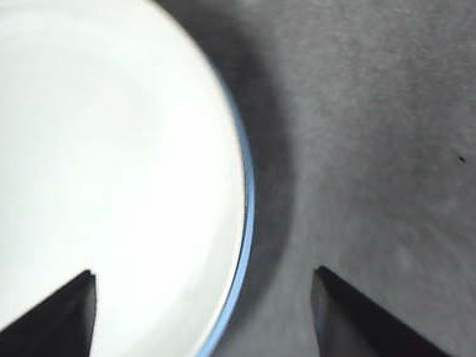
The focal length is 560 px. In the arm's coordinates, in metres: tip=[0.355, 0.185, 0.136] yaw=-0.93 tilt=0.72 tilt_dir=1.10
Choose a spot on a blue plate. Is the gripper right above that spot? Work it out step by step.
Blue plate: pixel (242, 219)
Spot straight below the gripper: (299, 296)
Offset right in the picture ≈ -0.013 m
Offset up in the picture ≈ 0.026 m
Picture right, in the arm's axes = (cos(yaw), sin(yaw)) = (cos(-0.93), sin(-0.93)) = (0.598, -0.802)
Picture up, in the arm's axes = (-sin(yaw), cos(yaw)) = (0.802, 0.598)
Move = offset right × picture right + offset up × picture up = -0.013 × (0.598, -0.802) + 0.026 × (0.802, 0.598) = (0.013, 0.026) m
Target = tip + move = (0.355, 0.185) + (0.013, 0.026) = (0.368, 0.211) m
Distance to move = √(0.013² + 0.026²) = 0.029 m
Lined up (within 0.02 m)? 0.029 ≥ 0.02, so no
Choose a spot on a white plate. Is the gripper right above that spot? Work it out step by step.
White plate: pixel (19, 193)
Spot straight below the gripper: (299, 296)
Offset right in the picture ≈ -0.123 m
Offset up in the picture ≈ 0.044 m
Picture right, in the arm's axes = (cos(yaw), sin(yaw)) = (cos(-0.93), sin(-0.93)) = (0.598, -0.802)
Picture up, in the arm's axes = (-sin(yaw), cos(yaw)) = (0.802, 0.598)
Move = offset right × picture right + offset up × picture up = -0.123 × (0.598, -0.802) + 0.044 × (0.802, 0.598) = (-0.038, 0.125) m
Target = tip + move = (0.355, 0.185) + (-0.038, 0.125) = (0.317, 0.310) m
Distance to move = √((-0.038)² + 0.125²) = 0.131 m
Lined up (within 0.02 m)? 0.131 ≥ 0.02, so no
